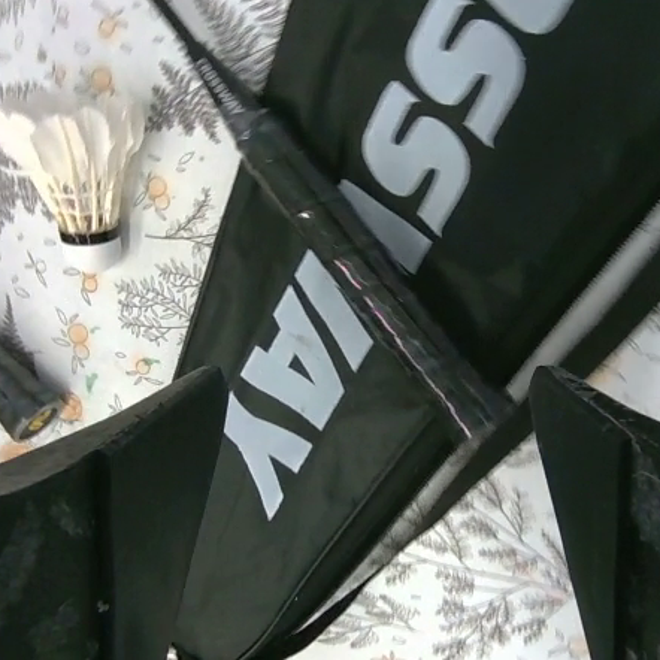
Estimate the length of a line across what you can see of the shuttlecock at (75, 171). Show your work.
Physical span ≈ 5.4 cm
Edge pixels: (39, 194), (143, 130)
Span in pixels = √((143 − 39)² + (194 − 130)²) = 122 px
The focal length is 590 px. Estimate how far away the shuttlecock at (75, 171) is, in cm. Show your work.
Distance = focal length × physical span / span in pixels = 590 × 5.4 / 122 = 26.1 cm
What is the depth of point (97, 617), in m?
0.08
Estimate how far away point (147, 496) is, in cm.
10.0
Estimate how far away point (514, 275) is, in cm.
24.2
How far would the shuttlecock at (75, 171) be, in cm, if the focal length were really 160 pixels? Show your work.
Distance = focal length × physical span / span in pixels = 160 × 5.4 / 122 = 7.1 cm
